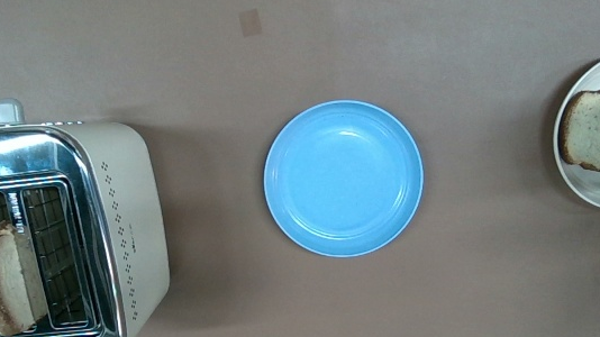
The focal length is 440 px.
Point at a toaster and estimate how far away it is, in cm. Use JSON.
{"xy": [71, 183], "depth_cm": 39.3}
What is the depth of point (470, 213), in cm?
57.3
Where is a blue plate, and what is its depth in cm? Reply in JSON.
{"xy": [343, 166], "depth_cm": 55.5}
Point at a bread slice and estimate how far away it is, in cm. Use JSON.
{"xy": [3, 264], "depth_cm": 38.1}
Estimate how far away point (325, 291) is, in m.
0.60
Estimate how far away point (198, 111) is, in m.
0.56
